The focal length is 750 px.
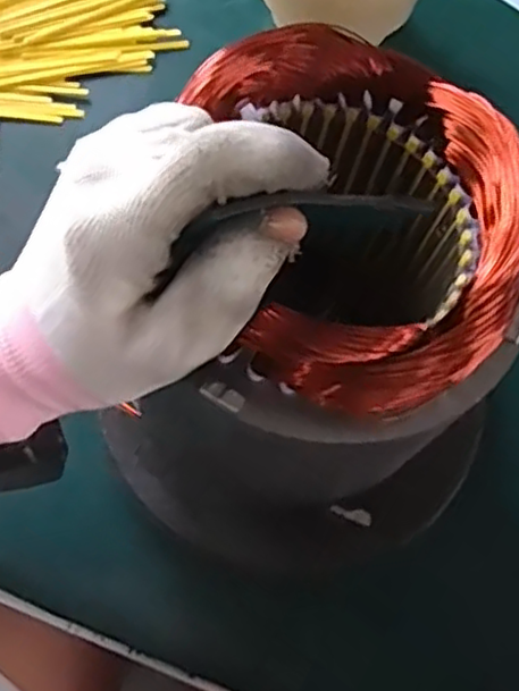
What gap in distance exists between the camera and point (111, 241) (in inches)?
7.50

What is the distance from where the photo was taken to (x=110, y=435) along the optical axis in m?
0.367

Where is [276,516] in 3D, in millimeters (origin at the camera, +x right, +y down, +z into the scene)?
(7, 76, 368)

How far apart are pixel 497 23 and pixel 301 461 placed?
36.0cm

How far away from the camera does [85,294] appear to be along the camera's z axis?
202 mm

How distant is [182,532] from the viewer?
37.0cm

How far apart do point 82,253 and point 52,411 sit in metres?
0.072

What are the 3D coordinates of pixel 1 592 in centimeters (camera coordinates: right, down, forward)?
(-11.7, 10.9, 36.3)

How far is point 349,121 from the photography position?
0.296m

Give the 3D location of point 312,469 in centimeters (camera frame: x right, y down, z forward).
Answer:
(2.4, 5.5, 36.7)

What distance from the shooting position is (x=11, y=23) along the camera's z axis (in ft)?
1.503

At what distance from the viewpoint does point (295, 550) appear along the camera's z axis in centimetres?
36.9

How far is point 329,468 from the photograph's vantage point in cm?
36.6

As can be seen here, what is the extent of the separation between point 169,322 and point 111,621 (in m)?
0.210

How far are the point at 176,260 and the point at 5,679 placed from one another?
402 mm

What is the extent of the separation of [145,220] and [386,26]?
1.084 ft

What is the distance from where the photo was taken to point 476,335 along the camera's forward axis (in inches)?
9.62
